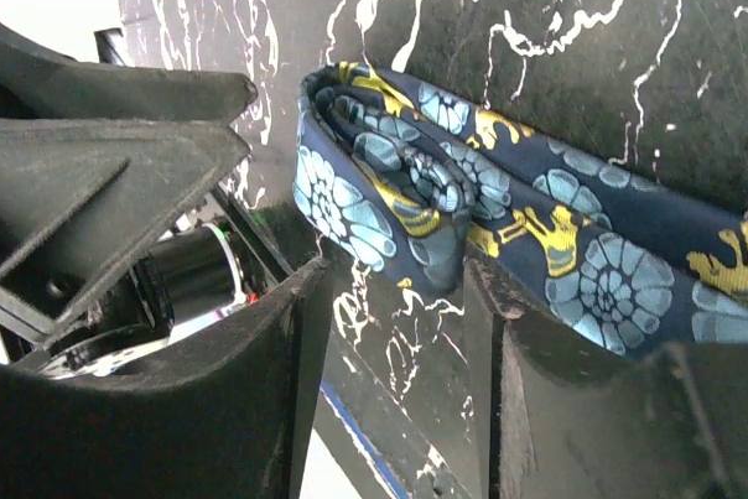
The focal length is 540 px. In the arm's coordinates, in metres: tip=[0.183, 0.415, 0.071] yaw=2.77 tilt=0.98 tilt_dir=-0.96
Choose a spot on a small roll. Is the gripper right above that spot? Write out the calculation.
Small roll: at (393, 190)
Going straight down, the gripper lands at: (463, 243)
Error right in the image ≈ -0.020 m
Error up in the image ≈ 0.015 m
Image right, in the arm's axes = (cos(yaw), sin(yaw)) = (cos(2.77), sin(2.77)) = (-0.932, 0.363)
Image up, in the arm's axes = (-sin(yaw), cos(yaw)) = (-0.363, -0.932)
Move = error right · image right + error up · image up = -0.020 · (-0.932, 0.363) + 0.015 · (-0.363, -0.932) = (0.013, -0.021) m
Target = tip + move = (0.183, 0.415) + (0.013, -0.021) = (0.196, 0.394) m
Length of the move = √(0.013² + (-0.021)²) = 0.025 m
Lined up (within 0.02 m)? 0.025 ≥ 0.02, so no
